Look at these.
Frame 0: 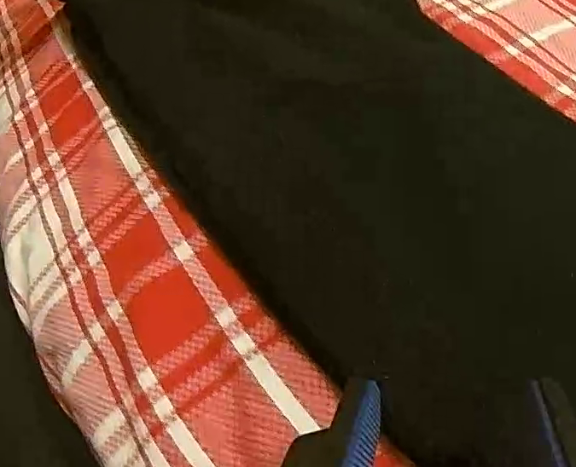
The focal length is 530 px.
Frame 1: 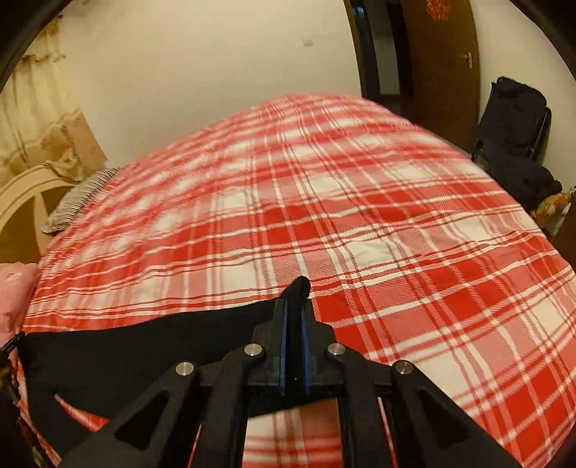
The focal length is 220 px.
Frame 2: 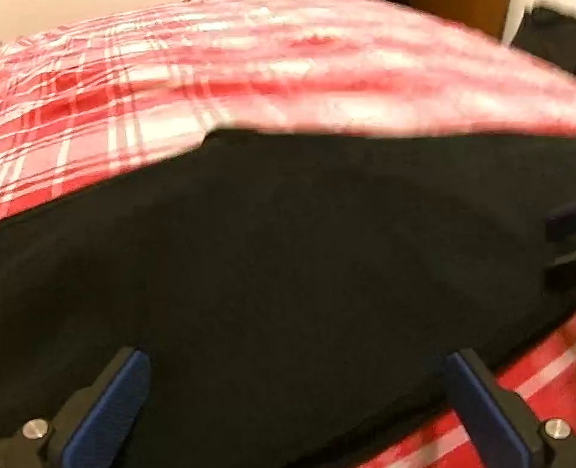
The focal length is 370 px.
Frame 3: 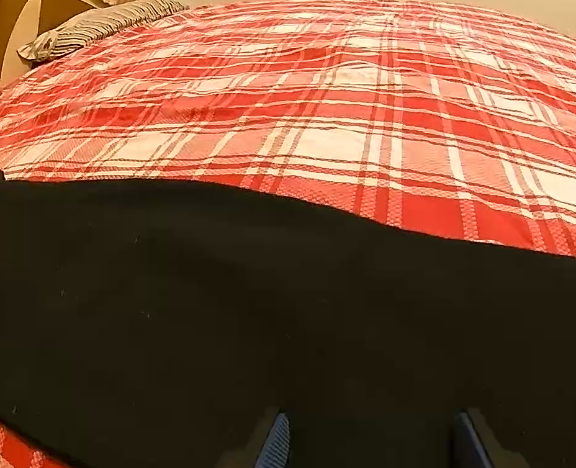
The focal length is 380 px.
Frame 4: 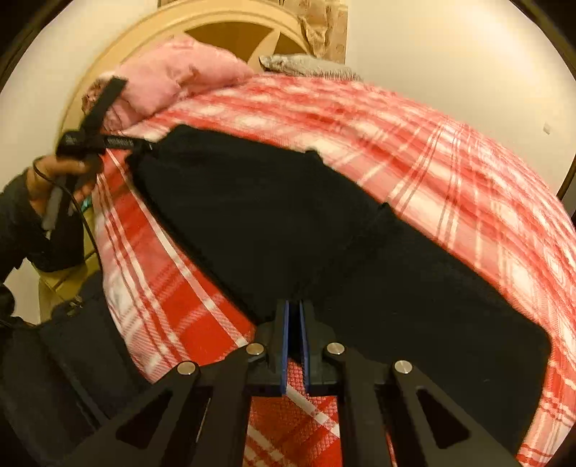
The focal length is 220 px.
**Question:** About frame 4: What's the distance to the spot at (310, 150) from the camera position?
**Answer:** 9.5 in

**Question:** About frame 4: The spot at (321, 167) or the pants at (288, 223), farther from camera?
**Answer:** The spot at (321, 167)

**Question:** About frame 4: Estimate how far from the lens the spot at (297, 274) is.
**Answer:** 6.1 in

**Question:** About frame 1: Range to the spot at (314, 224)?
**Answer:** 12.3 in

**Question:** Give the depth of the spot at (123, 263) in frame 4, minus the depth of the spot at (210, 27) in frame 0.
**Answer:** -4.4 in

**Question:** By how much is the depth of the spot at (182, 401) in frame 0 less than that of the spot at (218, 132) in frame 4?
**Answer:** 3.8 in

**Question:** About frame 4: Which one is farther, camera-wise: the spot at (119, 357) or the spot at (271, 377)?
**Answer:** The spot at (119, 357)

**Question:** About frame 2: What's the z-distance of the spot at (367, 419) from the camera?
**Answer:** 4.2 in

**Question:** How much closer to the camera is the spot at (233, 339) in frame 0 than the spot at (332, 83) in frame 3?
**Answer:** 6.7 in

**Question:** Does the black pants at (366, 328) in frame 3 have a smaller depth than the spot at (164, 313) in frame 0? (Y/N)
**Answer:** Y

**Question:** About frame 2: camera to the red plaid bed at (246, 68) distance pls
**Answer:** 15.2 in

